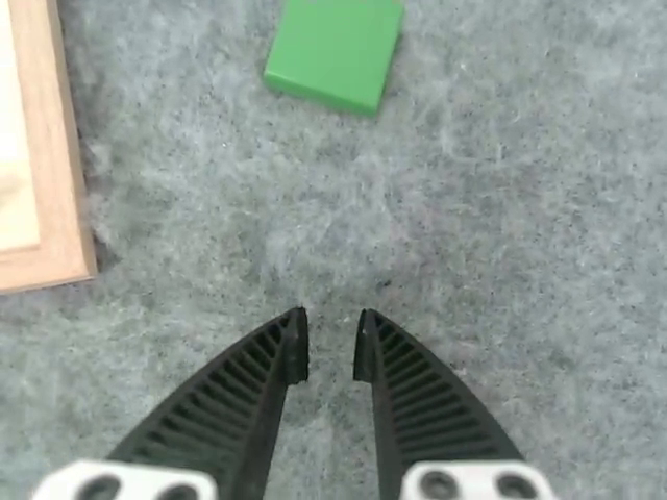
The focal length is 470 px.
Query: How much distance separates the camera from pixel (273, 345), in centimetres? Number only.
Result: 11.3
Query: How far back from the lens is pixel (60, 288), in centimetres? Number only.
Result: 13.4
Query: Work out how far pixel (525, 19) is from pixel (446, 280). (in centimetres) Number only.
Result: 9.7
Query: camera to pixel (525, 19) distance pls
(in centimetres) Number only.
Result: 16.6
